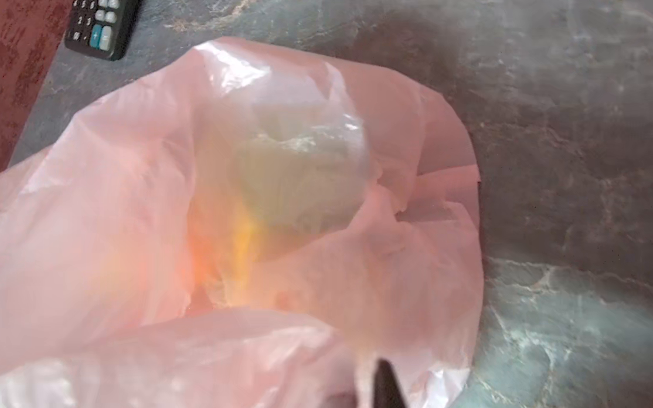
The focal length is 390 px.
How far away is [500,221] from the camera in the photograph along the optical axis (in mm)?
191

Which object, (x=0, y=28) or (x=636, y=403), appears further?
(x=0, y=28)

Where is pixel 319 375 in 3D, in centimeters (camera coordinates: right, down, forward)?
(-0.1, 4.4, 11.6)

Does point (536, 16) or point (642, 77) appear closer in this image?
point (642, 77)

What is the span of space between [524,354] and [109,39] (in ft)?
1.450

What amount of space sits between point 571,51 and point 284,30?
197 mm

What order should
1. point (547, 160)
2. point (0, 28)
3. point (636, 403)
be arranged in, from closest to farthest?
point (636, 403), point (547, 160), point (0, 28)

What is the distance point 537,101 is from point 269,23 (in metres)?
0.208

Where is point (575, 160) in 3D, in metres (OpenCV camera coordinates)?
(0.117, -0.019, 0.176)

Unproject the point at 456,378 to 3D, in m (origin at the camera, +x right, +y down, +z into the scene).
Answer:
(0.060, 0.073, 0.183)

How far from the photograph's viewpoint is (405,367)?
16.2 centimetres

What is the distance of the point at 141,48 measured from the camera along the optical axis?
400 millimetres

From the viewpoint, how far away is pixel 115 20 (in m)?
0.402

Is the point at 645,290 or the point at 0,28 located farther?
the point at 0,28

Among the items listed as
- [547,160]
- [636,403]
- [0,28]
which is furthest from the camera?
[0,28]

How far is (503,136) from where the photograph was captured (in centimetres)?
19.5

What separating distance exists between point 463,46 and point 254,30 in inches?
6.85

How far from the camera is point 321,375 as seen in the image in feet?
0.378

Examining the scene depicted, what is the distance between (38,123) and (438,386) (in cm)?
53.2

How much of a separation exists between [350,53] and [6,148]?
1.771 feet

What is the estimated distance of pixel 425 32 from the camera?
22.8 centimetres

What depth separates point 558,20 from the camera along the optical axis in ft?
0.613

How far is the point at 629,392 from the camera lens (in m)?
0.156
